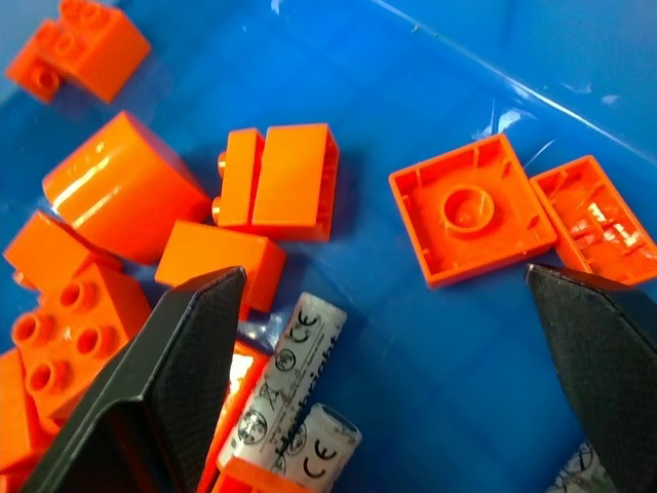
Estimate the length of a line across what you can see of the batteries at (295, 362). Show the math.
Physical size ≈ 4.4 cm
Opposite edges: (252, 464), (323, 298)
Size in pixels = √((323 - 252)² + (464 - 298)²) = 181 px
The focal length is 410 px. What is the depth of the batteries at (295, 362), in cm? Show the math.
Depth = focal length × physical size / size in pixels = 410 × 4.4 / 181 = 10.0 cm
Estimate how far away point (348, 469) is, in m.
0.102
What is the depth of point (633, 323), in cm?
6.7
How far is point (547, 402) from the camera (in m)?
0.095
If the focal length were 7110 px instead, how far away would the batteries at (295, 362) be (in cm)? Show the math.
Depth = focal length × physical size / size in pixels = 7110 × 4.4 / 181 = 172.8 cm
